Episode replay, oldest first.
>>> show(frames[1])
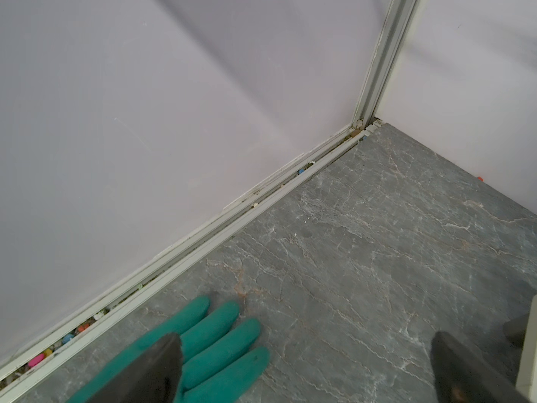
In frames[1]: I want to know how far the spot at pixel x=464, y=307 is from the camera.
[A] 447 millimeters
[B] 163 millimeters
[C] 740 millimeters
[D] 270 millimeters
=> [D] 270 millimeters
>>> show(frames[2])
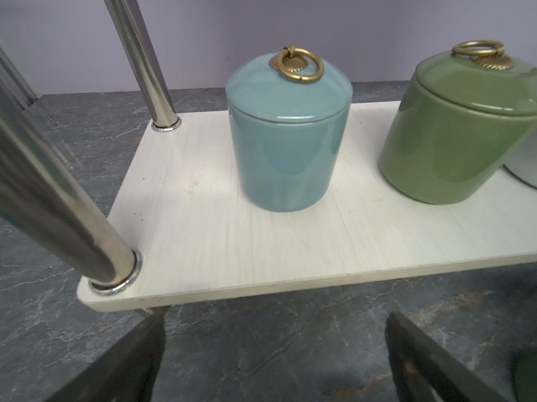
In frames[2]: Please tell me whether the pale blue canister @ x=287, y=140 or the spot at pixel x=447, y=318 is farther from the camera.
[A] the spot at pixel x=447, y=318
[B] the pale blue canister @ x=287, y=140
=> [A] the spot at pixel x=447, y=318
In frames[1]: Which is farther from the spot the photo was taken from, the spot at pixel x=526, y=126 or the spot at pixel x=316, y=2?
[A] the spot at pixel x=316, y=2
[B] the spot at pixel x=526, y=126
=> [B] the spot at pixel x=526, y=126
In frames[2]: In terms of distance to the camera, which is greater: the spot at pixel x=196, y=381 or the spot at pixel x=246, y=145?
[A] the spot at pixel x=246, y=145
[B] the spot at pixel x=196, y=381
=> [B] the spot at pixel x=196, y=381
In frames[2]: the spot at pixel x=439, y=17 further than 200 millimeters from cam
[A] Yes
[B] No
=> [A] Yes
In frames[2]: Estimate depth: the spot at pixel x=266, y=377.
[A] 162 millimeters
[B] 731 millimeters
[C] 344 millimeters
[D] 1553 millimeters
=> [A] 162 millimeters
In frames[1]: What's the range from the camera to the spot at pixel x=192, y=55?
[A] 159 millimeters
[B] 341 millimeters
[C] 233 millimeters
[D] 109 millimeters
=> [C] 233 millimeters
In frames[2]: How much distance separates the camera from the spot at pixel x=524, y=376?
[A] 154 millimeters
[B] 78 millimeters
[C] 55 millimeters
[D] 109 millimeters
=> [A] 154 millimeters
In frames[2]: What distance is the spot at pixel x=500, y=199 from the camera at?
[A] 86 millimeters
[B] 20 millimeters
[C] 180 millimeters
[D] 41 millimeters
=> [C] 180 millimeters
